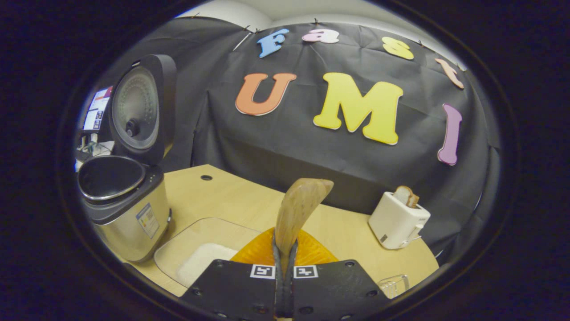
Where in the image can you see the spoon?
(296,213)

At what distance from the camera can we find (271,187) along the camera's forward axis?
0.695 m

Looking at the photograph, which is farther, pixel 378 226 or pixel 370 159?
pixel 370 159

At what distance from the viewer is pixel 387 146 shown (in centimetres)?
44.7

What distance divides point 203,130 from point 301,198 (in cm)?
96.6

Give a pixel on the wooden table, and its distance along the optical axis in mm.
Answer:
(231, 196), 478 mm

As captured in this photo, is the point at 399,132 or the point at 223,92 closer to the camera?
the point at 399,132

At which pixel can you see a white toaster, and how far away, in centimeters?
(397, 220), 30.9 centimeters

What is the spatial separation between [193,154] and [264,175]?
1.922 ft

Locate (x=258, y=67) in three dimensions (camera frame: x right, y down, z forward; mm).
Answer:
(-150, -737, 660)

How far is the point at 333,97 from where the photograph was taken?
51.5cm

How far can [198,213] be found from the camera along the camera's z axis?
0.321 metres

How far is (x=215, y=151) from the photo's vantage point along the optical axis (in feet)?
2.713

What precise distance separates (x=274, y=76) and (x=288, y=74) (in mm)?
81

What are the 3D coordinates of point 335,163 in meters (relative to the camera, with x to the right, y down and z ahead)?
(0.206, -0.048, 0.545)

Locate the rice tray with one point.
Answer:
(195,249)

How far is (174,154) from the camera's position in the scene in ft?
2.538

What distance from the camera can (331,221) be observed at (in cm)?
45.6

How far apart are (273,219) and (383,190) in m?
0.441

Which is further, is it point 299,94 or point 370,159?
point 299,94

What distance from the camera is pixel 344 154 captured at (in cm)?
52.9
